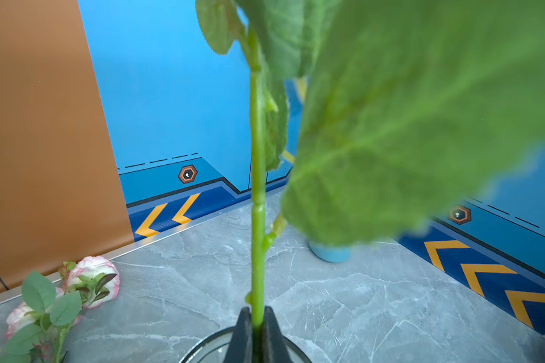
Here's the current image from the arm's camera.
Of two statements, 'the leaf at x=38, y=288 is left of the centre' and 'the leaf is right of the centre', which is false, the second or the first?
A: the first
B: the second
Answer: B
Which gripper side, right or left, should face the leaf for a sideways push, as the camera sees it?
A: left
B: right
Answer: A
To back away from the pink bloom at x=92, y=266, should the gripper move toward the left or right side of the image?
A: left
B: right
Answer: B
